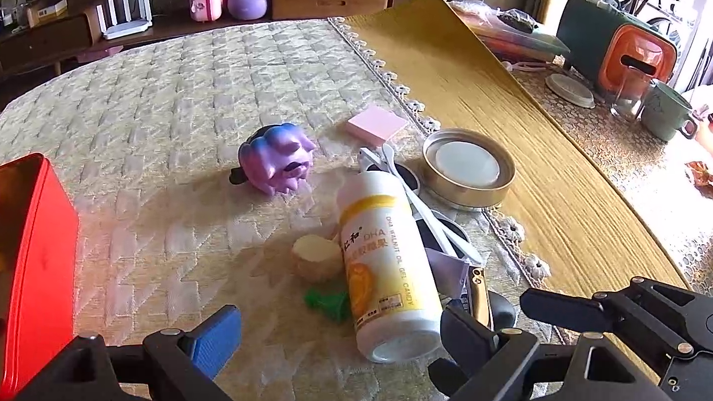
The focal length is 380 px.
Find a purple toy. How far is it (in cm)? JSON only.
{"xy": [278, 163], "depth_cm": 24.2}
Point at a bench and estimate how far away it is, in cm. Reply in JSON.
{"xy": [155, 98], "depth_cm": 36.0}
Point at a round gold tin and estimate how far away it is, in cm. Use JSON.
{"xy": [468, 168], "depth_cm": 27.5}
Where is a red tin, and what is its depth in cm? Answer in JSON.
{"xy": [40, 268], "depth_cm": 16.1}
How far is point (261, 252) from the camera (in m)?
0.236
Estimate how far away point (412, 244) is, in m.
0.194
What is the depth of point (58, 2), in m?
1.129
